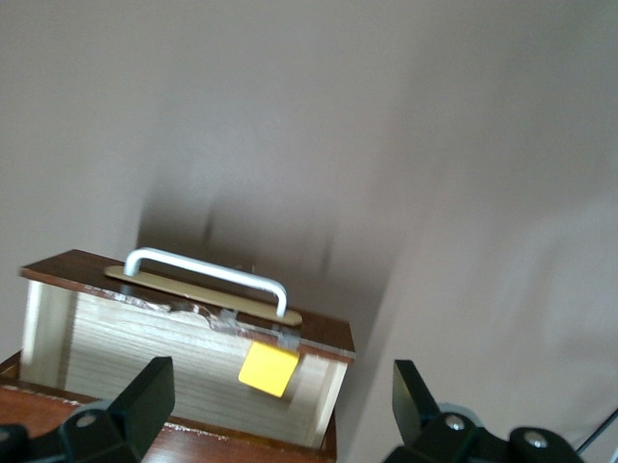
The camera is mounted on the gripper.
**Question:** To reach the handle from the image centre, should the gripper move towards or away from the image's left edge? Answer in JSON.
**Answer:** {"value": "towards"}

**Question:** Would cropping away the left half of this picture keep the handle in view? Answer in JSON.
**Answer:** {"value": "no"}

